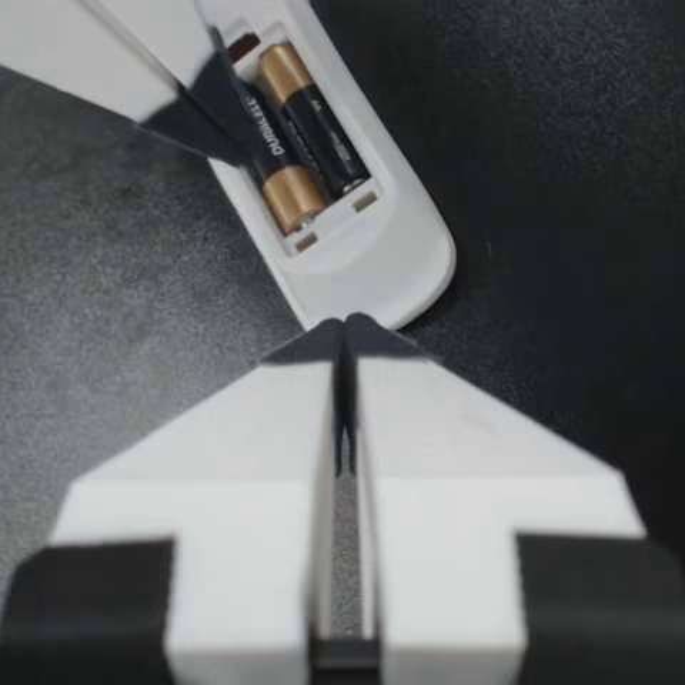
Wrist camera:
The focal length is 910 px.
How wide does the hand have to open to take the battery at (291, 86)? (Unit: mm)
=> 11 millimetres.
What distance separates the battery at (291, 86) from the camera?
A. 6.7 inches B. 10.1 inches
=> B
